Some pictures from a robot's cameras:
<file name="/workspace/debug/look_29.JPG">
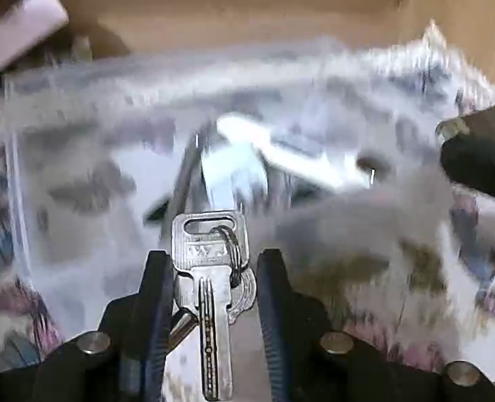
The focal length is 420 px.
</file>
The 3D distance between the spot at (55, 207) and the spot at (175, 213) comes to 8.2 centimeters.
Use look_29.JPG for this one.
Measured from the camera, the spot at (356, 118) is 37.8 centimeters away.
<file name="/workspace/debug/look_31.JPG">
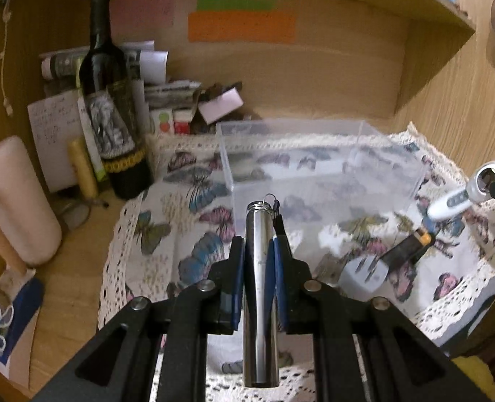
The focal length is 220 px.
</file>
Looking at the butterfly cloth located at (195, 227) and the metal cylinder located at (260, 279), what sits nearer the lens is the metal cylinder.
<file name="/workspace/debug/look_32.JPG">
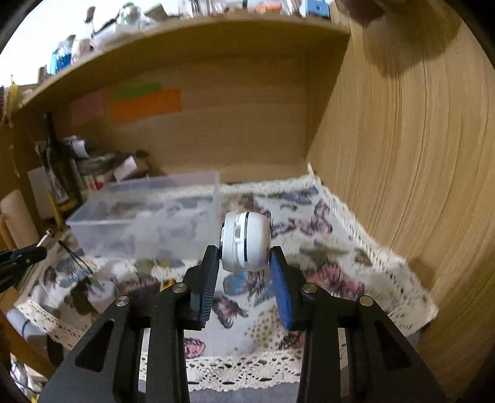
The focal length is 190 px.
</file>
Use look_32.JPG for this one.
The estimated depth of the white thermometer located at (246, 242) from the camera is 11.7 centimeters.
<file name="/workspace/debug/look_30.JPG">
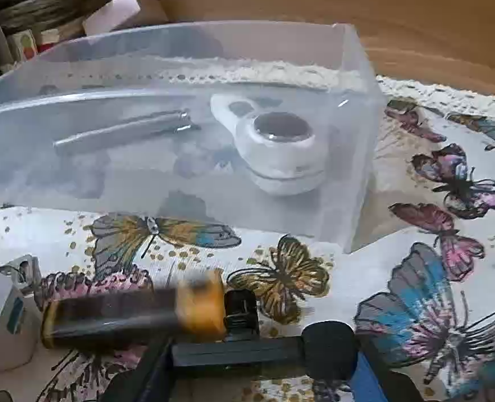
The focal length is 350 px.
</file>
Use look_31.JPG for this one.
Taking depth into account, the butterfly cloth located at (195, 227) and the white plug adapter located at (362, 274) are 17.6 centimeters apart.
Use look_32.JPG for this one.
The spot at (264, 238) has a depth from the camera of 11.9 centimeters.
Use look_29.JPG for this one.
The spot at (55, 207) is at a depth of 25.2 centimeters.
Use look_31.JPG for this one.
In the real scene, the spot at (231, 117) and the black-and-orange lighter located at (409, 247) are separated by 34.9 centimeters, point to point.
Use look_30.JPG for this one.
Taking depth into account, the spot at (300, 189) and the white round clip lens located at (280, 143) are 2.4 centimeters apart.
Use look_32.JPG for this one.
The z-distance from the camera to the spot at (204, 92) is 39.7 centimeters.
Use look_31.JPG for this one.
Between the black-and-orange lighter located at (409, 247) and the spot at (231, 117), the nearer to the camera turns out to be the black-and-orange lighter located at (409, 247).
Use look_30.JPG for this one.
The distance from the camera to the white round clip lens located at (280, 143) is 13.5 centimeters.
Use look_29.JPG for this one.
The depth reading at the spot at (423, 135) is 37.7 centimeters.
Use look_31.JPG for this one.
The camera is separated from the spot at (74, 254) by 21.0 centimeters.
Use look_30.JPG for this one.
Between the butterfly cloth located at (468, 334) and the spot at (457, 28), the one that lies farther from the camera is the spot at (457, 28).
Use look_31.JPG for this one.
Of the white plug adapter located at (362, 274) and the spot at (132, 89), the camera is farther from the spot at (132, 89).
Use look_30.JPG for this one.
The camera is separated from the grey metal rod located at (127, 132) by 14.5 centimeters.
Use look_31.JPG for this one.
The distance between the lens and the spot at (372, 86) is 42.7 centimeters.
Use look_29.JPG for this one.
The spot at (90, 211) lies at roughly 25.5 centimeters from the camera.
